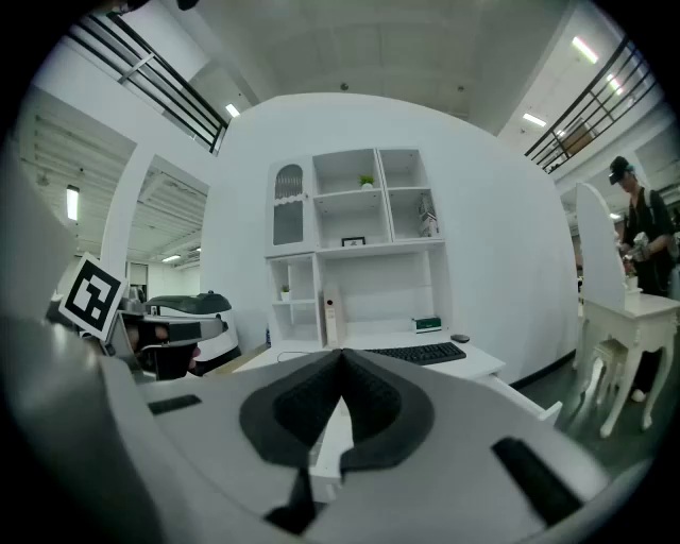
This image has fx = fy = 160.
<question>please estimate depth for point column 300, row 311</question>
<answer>110.1cm</answer>
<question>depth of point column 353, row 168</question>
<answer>101.1cm</answer>
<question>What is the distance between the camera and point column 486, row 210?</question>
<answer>93.9cm</answer>
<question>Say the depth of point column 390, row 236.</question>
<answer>79.7cm</answer>
